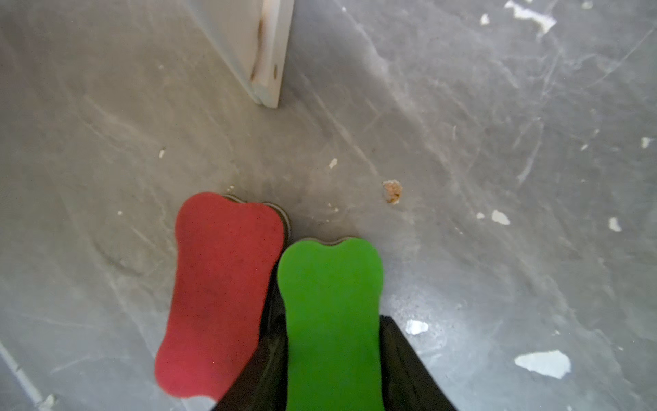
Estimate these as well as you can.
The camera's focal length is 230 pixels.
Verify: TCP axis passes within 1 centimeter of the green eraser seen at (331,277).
nope
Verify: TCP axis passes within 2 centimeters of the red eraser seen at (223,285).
nope
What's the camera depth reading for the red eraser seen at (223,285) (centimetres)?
roughly 8.7 centimeters
